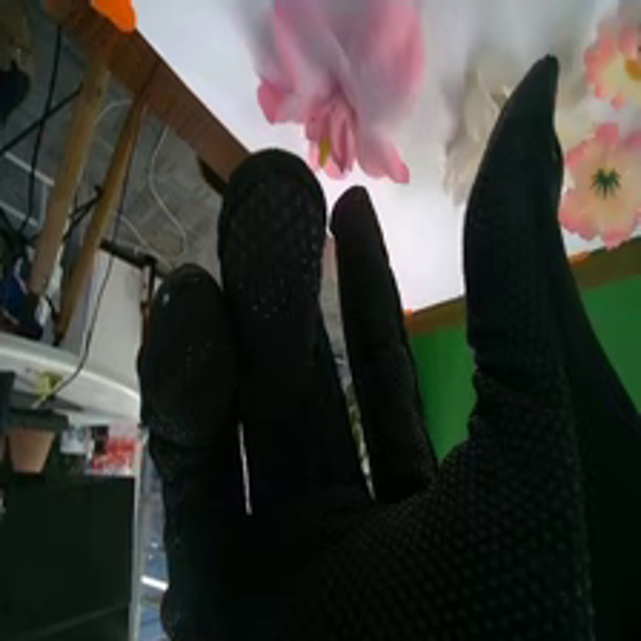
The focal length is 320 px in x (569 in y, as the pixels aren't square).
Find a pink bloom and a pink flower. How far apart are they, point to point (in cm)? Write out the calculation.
Pink bloom: pixel (613, 64), depth ≈ 14.9 cm
Pink flower: pixel (347, 75), depth ≈ 14.4 cm
Offset across the image ≈ 12.4 cm
Depth offset = 14.9 - 14.4 = 0.5 cm
Total distance = √(offset across the image² + depth offset²) = √(12.4² + 0.5²) = 12.4 cm
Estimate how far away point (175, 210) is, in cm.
171.1
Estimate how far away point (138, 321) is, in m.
1.932
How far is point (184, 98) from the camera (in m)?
0.170
